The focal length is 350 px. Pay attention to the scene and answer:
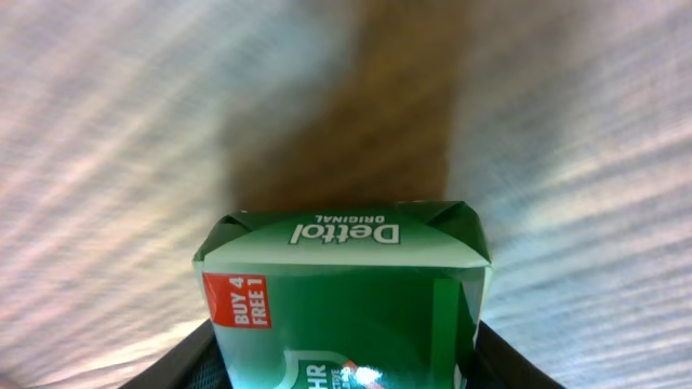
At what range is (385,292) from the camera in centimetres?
6.1

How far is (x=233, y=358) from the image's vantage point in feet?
0.228

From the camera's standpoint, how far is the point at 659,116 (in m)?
0.071

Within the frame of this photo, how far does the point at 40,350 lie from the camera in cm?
12.7

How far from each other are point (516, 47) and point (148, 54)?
7.5 cm

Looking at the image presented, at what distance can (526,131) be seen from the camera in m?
0.075

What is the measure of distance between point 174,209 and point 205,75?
0.123 ft

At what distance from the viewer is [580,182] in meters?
0.079

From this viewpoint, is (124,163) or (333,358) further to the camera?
(124,163)

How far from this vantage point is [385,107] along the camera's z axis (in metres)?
0.075

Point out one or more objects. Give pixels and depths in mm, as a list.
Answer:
- soap packet [346, 292]: 62 mm

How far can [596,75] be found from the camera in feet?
0.224

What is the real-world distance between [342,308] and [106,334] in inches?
4.06

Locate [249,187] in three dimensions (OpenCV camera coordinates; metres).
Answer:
(-0.023, -0.001, 0.087)

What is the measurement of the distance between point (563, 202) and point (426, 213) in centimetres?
3.5

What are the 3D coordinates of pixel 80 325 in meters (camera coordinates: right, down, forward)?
(-0.090, 0.045, 0.119)

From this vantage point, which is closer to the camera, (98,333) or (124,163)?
(124,163)

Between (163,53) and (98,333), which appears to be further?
(98,333)
